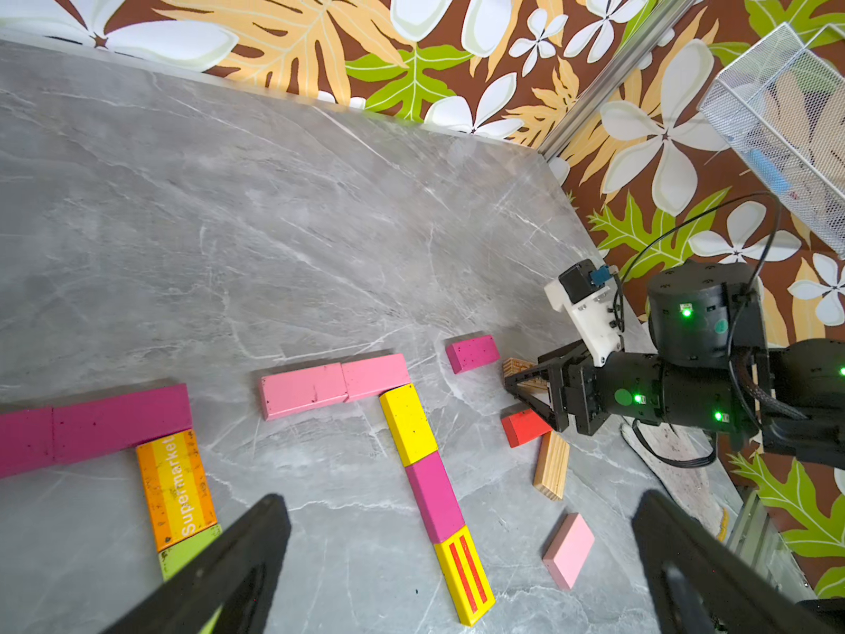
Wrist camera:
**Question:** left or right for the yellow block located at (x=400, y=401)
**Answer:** Left

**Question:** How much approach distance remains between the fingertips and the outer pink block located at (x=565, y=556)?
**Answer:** 14.3 centimetres

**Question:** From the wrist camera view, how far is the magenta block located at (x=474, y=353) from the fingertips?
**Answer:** 29.3 centimetres

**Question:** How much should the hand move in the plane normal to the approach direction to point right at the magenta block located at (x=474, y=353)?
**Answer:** Right by 1.6 centimetres; down by 12.3 centimetres

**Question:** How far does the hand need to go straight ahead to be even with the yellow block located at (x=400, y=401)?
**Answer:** 18.6 centimetres

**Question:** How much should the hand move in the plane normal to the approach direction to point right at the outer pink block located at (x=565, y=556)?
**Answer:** Right by 10.2 centimetres; down by 26.0 centimetres

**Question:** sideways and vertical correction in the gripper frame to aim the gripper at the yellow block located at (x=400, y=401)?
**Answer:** Left by 5.2 centimetres; down by 12.0 centimetres

